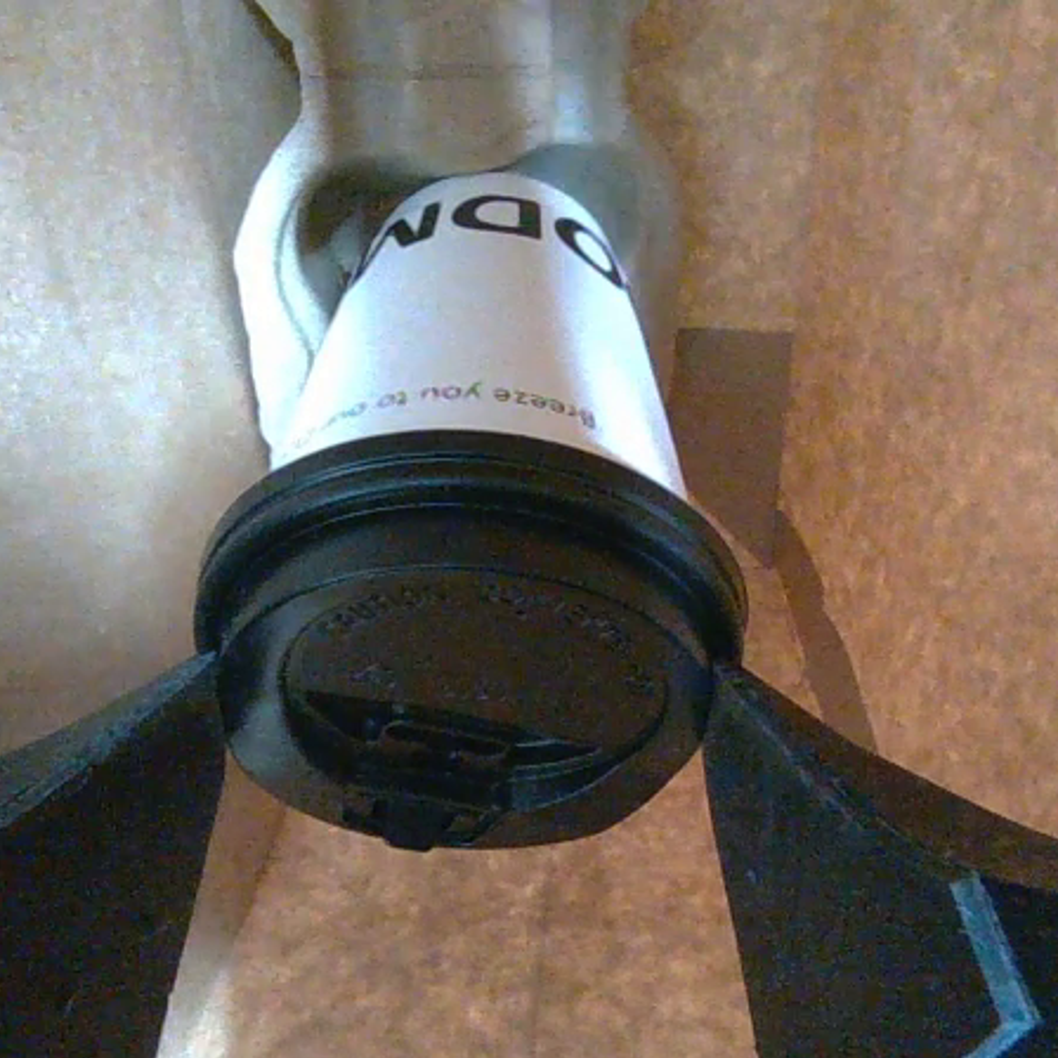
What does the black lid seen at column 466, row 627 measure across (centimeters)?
8.1 cm
